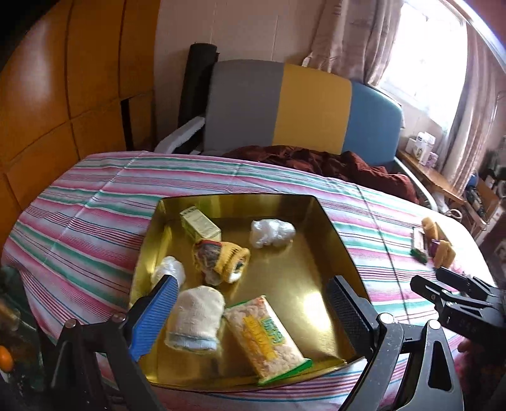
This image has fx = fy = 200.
**Question:** Would the cream cloth roll need a longer hook than the white wad to pull it in to the camera?
**Answer:** No.

**Question:** For a person facing the camera, which one is on their right, the white wad or the cream cloth roll?
**Answer:** The cream cloth roll.

**Question:** Would pushing the cream cloth roll to the left, as seen from the camera, move it toward the white wad?
**Answer:** No.

**Question:** If the gripper traveled in a straight line from the camera to each object, which trip would be longer, the cream cloth roll or the white wad?
**Answer:** The white wad.

